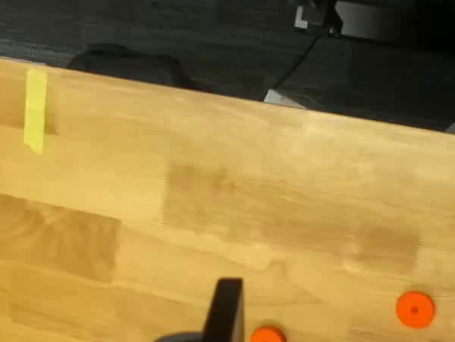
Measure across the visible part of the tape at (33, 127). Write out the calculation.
Real size ≈ 8.8 cm
Edges: (33, 151), (37, 69)
Apparent size = sqrt((37 - 33)^2 + (151 - 69)^2) = 82 px
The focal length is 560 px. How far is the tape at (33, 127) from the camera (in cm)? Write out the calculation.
Depth = focal length * real size / apparent size = 560 * 8.8 / 82 = 60.1 cm
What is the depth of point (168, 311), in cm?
61.6
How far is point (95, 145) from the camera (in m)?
0.60
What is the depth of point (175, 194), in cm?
58.8
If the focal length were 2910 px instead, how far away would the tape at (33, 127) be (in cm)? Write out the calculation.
Depth = focal length * real size / apparent size = 2910 * 8.8 / 82 = 312.3 cm
